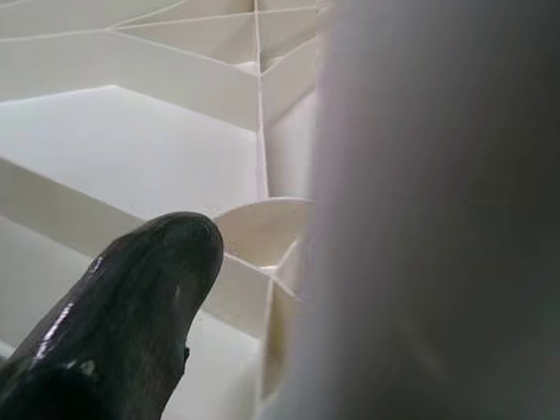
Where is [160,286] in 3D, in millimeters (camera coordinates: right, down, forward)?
(-18, 11, 75)

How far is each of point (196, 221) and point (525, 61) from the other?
0.230ft

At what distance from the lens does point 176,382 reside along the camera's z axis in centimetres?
8.6

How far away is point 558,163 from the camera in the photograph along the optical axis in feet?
0.256

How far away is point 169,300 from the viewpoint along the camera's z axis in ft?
0.251

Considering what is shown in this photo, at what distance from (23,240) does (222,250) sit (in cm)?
10.3

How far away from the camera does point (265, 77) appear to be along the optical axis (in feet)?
0.783

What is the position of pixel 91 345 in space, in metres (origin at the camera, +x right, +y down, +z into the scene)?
(-0.023, 0.017, 0.063)

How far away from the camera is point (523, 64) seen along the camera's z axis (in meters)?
0.083

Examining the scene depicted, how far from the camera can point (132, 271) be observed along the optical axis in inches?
2.86

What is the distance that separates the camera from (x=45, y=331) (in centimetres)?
6.8

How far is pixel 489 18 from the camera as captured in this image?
3.57 inches

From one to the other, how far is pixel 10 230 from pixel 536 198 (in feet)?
0.567

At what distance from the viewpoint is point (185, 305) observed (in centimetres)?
8.3

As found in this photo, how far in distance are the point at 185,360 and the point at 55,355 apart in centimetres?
3.2

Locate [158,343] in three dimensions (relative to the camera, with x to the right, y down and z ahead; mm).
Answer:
(-18, 20, 74)
